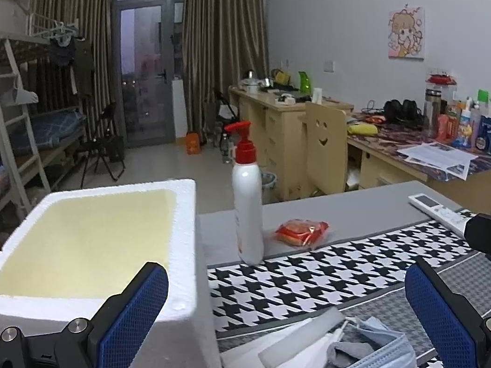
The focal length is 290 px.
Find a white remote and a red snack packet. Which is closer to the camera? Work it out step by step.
White remote: at (434, 205), depth ~ 53.7 cm
Red snack packet: at (300, 232), depth ~ 45.0 cm
Depths: 45.0 < 53.7
Answer: red snack packet
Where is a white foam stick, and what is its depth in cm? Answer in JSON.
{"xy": [302, 336], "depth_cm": 27.4}
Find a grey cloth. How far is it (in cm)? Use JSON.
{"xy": [350, 347], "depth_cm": 21.8}
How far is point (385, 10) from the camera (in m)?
1.488
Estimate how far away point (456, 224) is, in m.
0.470
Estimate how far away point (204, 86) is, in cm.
350.3
